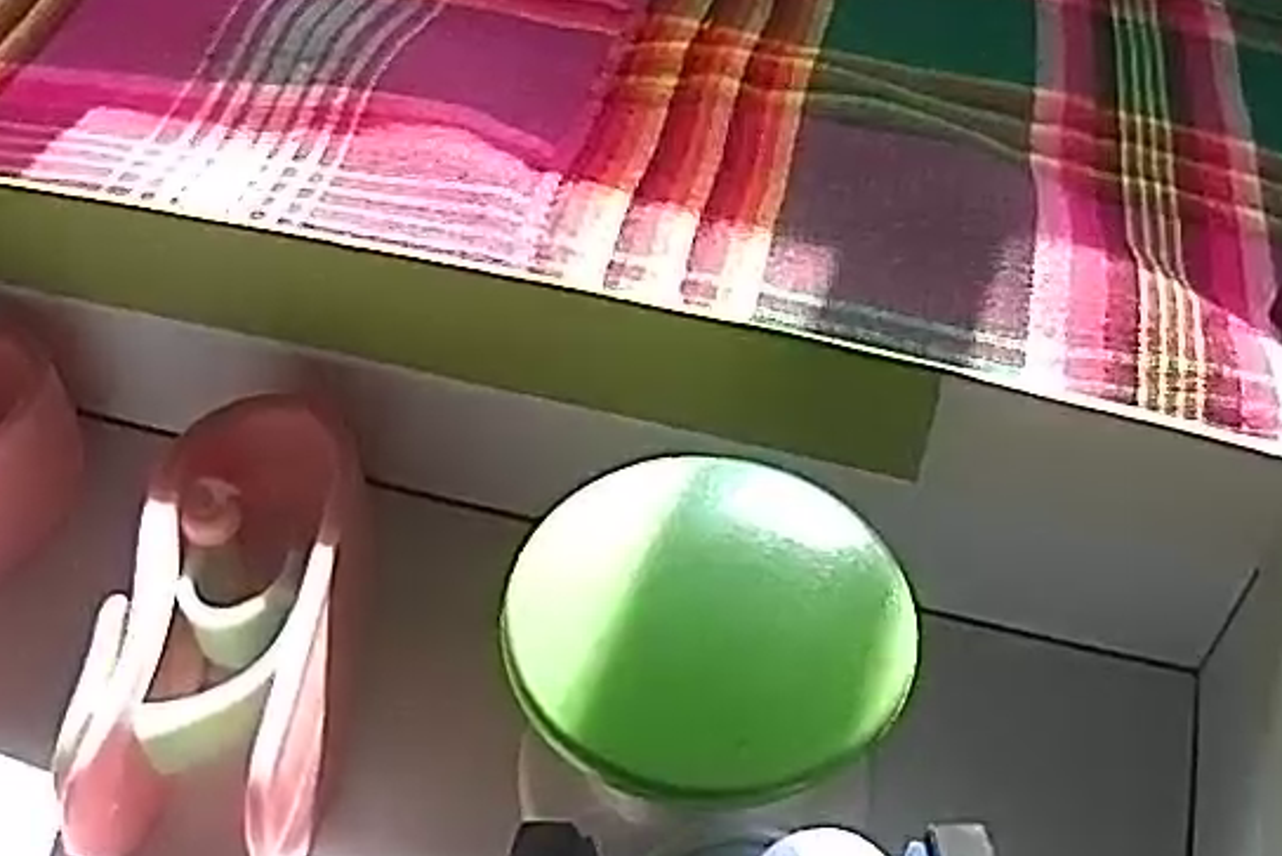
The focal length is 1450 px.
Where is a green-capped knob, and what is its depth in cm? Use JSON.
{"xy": [701, 630], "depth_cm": 11.6}
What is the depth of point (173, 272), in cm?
14.3
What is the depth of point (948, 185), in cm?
21.0
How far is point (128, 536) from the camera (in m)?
0.153
